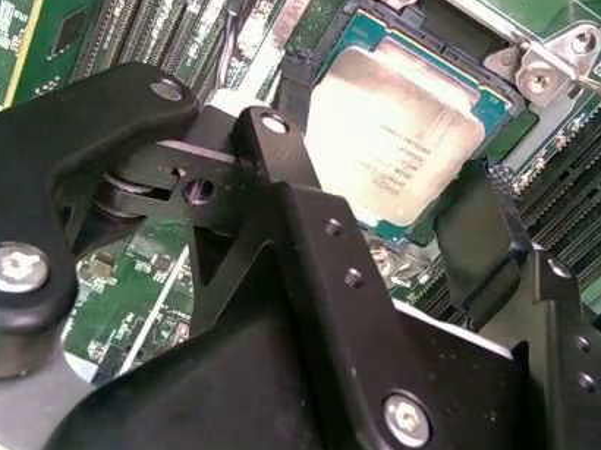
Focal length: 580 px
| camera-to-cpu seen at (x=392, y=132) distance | 14.5 cm |
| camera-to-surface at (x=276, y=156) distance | 10.1 cm |
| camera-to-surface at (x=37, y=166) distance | 7.7 cm |
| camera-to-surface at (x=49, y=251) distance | 6.7 cm |
